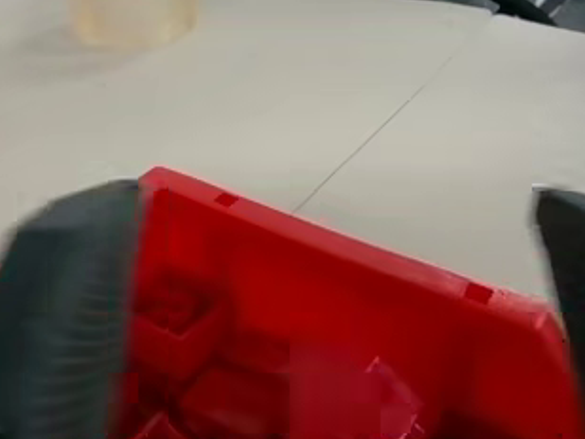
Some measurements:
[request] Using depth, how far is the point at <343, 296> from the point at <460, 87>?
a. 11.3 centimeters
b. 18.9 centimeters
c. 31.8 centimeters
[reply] c
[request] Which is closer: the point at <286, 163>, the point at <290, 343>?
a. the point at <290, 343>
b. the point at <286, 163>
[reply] a
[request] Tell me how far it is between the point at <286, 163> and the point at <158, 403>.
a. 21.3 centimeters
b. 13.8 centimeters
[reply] a
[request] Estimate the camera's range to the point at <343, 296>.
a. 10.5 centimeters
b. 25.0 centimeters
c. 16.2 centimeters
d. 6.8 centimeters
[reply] b
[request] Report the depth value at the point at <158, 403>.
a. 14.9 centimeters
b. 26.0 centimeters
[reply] b
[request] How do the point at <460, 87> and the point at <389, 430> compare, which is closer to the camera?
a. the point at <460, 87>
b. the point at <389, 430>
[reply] b
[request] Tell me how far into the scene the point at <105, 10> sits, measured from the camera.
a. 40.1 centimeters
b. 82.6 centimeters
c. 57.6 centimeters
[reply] c
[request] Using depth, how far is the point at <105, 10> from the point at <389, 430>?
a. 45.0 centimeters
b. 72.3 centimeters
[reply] a
